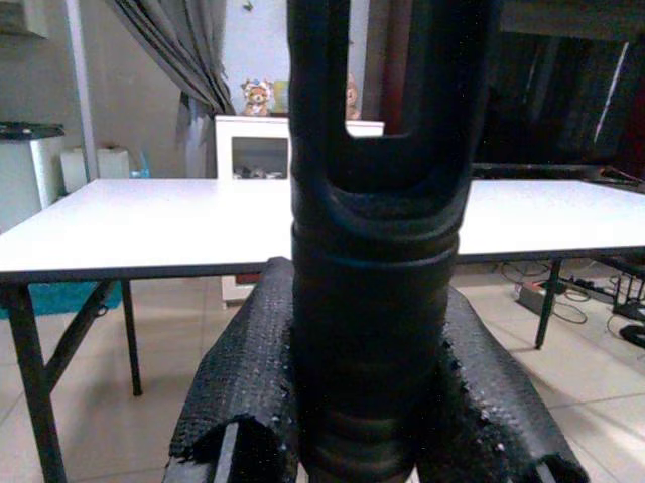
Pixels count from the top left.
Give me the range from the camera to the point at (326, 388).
6.3 cm
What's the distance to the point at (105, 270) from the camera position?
56.4 cm
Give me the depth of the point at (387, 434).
6.6 cm
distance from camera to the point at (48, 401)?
66.3 cm
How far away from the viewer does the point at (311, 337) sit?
6.2 cm
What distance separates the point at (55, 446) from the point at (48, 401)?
9.2 cm
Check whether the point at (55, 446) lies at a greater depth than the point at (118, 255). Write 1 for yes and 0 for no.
1
